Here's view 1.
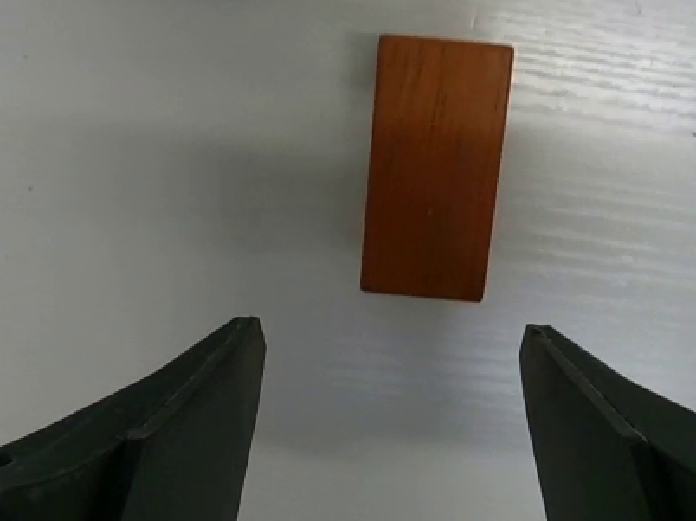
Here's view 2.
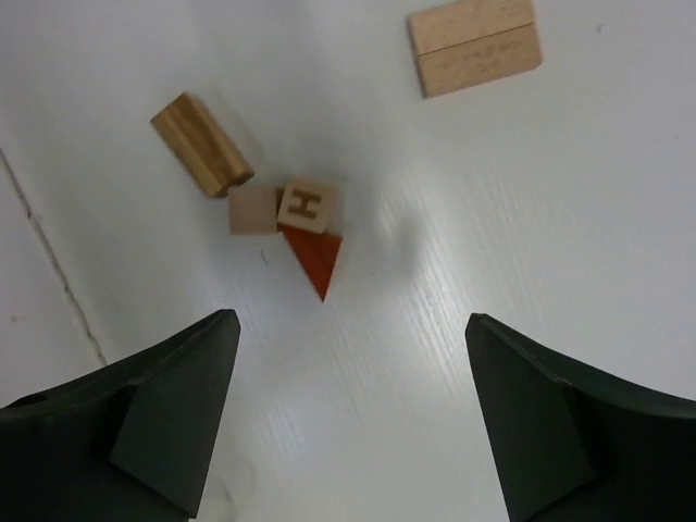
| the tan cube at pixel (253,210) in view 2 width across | 3.0 cm |
